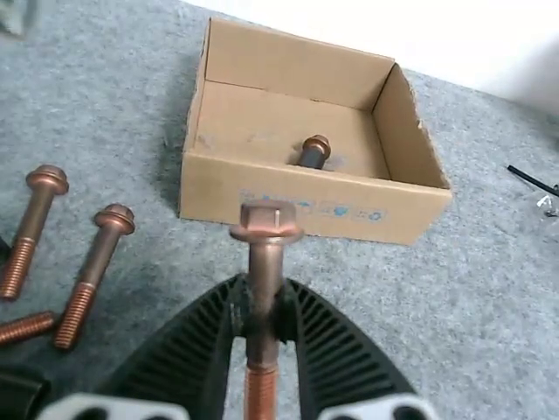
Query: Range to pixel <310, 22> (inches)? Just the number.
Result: 16.0
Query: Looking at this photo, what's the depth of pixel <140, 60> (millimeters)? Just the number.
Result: 317
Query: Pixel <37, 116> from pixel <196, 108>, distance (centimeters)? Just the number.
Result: 10.7
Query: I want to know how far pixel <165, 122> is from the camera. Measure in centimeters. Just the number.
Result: 27.8
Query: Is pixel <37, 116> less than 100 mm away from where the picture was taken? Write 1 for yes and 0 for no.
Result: 0
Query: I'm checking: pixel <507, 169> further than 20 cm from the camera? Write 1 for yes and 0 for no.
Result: 1
